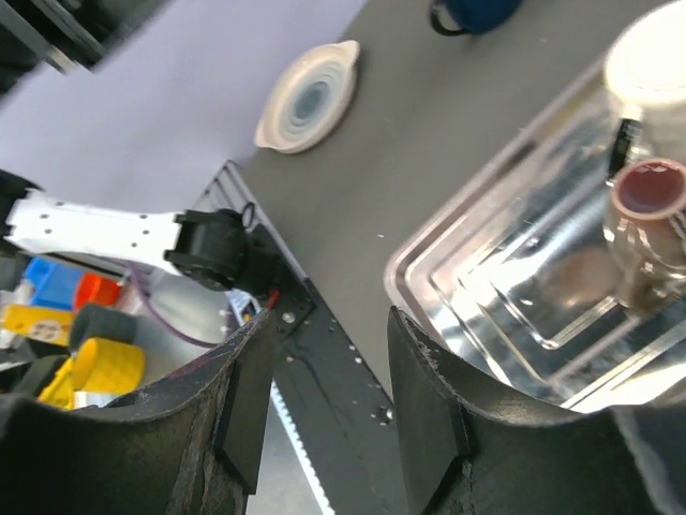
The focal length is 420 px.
If the shiny silver metal tray at (x=510, y=274) were pushed to the right in the image, would it end up nearer the photo's centre? -> no
Would the left arm have the shorter reach to the dark handle at (x=629, y=129), if arms stood at the photo's left and right edges? -> no
To get the shiny silver metal tray at (x=510, y=274) more centred, should the arm rotate the camera a bit right? -> yes
